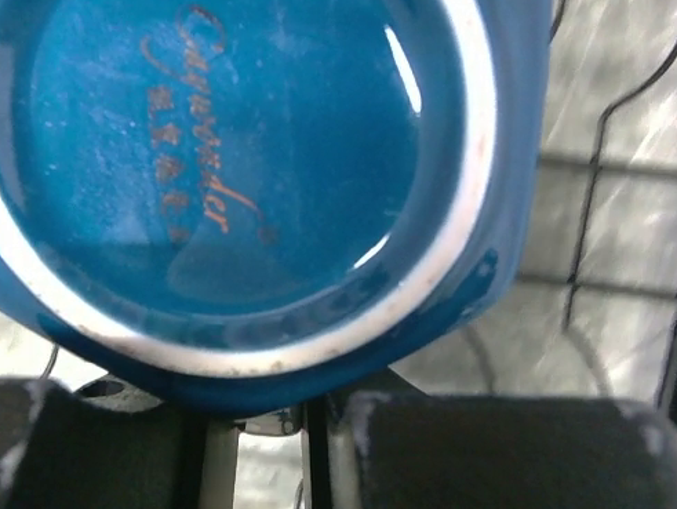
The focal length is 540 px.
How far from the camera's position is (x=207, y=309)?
7.3cm

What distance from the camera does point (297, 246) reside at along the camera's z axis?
0.074 m

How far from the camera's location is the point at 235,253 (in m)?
0.074

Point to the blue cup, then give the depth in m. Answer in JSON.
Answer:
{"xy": [217, 128], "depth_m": 0.072}

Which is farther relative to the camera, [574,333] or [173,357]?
[574,333]

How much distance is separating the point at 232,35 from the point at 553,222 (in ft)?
0.481

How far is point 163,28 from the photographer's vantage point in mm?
70

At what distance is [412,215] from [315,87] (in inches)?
0.86

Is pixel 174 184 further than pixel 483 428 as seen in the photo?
Yes

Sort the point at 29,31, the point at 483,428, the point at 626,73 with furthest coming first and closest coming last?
the point at 626,73
the point at 29,31
the point at 483,428

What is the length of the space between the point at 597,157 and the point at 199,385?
0.163 metres

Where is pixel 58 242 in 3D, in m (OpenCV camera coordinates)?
(-0.038, -0.002, 0.070)

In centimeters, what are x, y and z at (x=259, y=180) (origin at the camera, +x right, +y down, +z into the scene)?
(-1.1, -1.0, 7.3)

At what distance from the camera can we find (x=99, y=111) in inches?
2.80

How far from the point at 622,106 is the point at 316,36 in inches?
5.87

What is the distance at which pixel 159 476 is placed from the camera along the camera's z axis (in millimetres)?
45

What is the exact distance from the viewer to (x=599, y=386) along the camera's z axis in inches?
7.63

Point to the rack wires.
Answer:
(630, 170)

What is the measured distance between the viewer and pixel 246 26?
0.071 m
